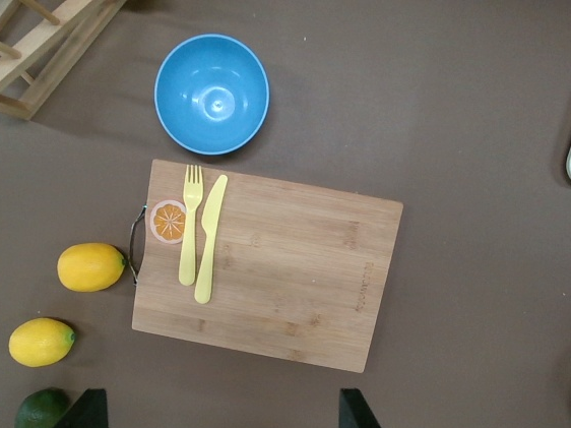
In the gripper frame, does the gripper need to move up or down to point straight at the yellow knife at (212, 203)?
up
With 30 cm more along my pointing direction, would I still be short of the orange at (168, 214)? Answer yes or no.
Yes
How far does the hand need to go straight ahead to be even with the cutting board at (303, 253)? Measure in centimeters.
36.2
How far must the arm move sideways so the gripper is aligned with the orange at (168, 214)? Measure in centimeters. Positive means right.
-9.7
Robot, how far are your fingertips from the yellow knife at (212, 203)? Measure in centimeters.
37.4
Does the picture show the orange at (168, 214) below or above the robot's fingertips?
Above
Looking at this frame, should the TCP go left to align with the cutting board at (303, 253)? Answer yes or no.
No
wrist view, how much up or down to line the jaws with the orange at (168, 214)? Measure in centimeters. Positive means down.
-7.6
